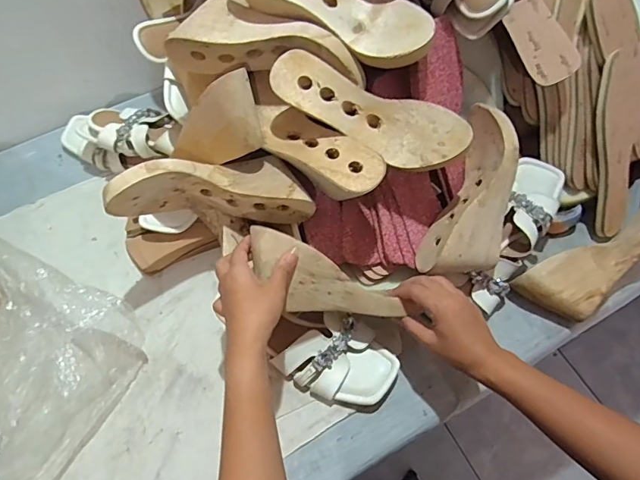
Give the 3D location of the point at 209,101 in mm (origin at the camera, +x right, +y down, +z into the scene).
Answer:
(-117, -147, 471)

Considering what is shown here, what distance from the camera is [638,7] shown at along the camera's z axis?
55.2 centimetres

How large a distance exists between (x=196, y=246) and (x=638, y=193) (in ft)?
2.15

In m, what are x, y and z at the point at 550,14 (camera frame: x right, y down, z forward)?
(0.269, -0.264, 0.509)

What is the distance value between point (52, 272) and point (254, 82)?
31.9 centimetres

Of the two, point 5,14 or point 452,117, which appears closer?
point 452,117

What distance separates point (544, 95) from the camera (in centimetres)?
55.5

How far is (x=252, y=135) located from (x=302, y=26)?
0.429 feet

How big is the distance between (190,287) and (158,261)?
63 mm

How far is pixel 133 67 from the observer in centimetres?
72.7

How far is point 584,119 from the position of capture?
0.55 metres

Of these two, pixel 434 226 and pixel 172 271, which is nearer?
pixel 434 226

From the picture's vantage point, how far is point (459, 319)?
1.447 feet

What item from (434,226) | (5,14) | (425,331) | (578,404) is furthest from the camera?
(5,14)

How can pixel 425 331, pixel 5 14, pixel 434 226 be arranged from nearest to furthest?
pixel 425 331 → pixel 434 226 → pixel 5 14

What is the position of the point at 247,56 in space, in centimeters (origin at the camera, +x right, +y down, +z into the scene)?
(-8.2, -20.9, 50.3)

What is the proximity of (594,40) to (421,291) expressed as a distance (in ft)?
1.20

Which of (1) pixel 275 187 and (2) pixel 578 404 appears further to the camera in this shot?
(1) pixel 275 187

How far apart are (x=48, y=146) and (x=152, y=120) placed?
0.21m

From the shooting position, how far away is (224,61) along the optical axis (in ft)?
1.66

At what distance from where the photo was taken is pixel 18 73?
2.160 feet

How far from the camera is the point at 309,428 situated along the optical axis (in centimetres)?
51.3

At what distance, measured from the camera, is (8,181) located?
69.9cm
